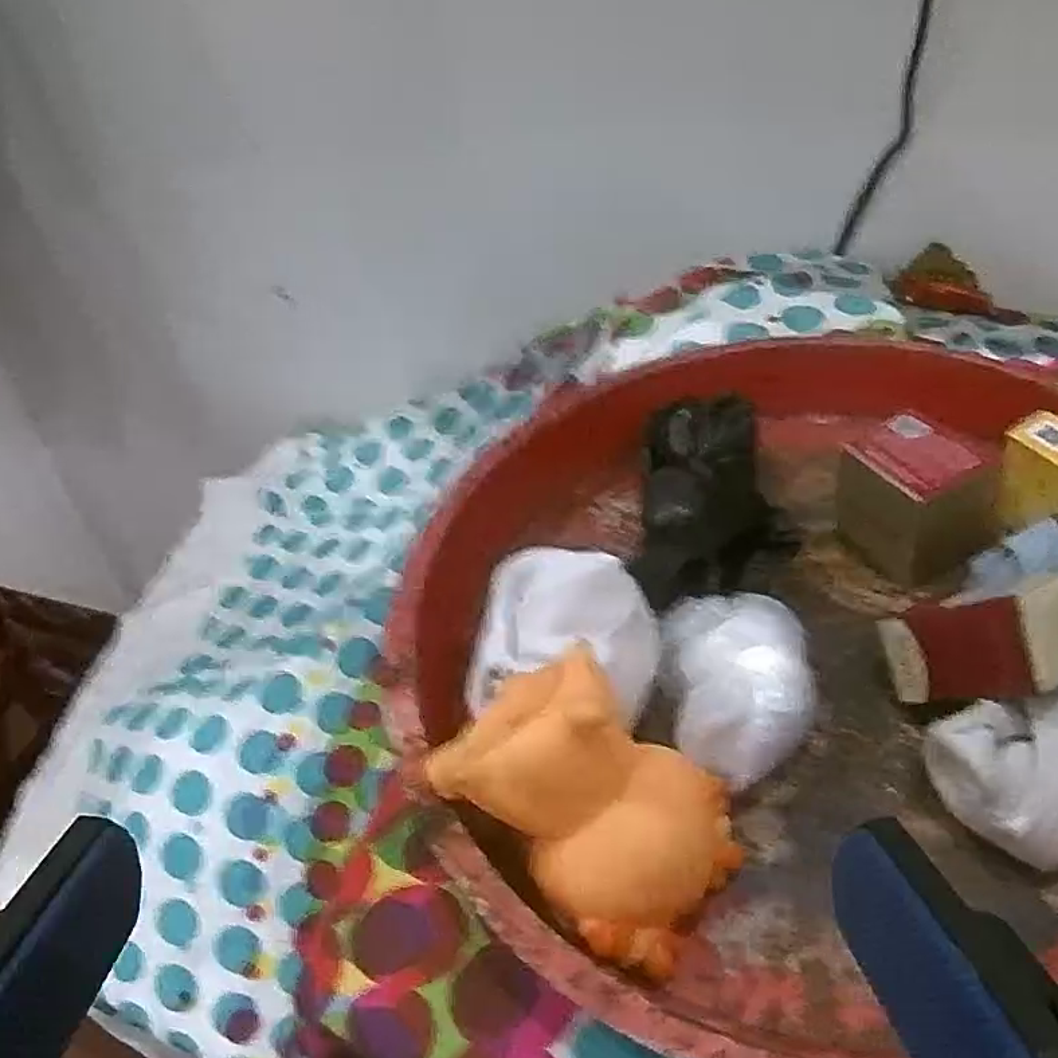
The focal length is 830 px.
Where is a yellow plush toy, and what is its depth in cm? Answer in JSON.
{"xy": [626, 834], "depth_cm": 18.6}
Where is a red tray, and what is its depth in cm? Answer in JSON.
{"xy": [768, 1003], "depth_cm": 18.5}
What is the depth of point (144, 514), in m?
0.97
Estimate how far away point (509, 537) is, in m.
0.33
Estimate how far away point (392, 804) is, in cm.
26.0
